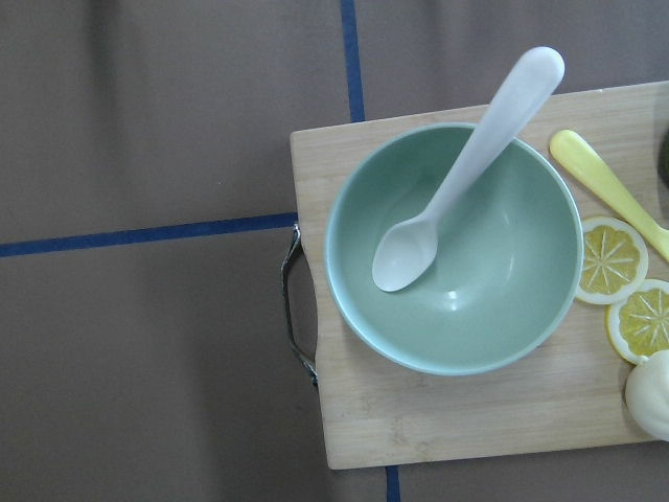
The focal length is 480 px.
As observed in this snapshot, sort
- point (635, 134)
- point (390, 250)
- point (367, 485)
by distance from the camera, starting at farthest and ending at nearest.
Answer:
point (367, 485)
point (635, 134)
point (390, 250)

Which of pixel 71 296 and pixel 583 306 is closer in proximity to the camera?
pixel 583 306

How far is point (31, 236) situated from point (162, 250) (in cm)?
10.2

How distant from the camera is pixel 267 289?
0.354 metres

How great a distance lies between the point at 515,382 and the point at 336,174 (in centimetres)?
18.9

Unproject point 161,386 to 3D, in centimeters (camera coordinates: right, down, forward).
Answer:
(-13.0, 10.2, 36.1)

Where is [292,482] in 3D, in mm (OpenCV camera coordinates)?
(-32, 172, 356)

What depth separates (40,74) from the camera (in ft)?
1.186

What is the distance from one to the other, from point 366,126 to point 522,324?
0.164m

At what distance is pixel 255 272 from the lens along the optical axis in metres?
0.354

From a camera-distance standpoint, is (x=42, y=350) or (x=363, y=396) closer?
(x=363, y=396)

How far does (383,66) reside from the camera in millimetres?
345

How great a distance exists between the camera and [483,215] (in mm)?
303

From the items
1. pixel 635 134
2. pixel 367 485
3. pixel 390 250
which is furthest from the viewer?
pixel 367 485

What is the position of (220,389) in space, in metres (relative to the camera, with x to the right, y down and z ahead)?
(-0.086, 0.104, 0.358)

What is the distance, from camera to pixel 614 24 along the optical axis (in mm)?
334

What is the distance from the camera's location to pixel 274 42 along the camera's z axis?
1.147ft

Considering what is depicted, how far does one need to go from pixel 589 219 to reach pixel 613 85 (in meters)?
0.097

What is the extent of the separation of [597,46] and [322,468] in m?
0.357

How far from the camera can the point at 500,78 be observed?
34.0 cm

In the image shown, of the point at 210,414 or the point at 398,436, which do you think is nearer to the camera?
the point at 398,436

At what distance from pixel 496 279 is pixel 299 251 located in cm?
13.7

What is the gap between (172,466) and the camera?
362 millimetres
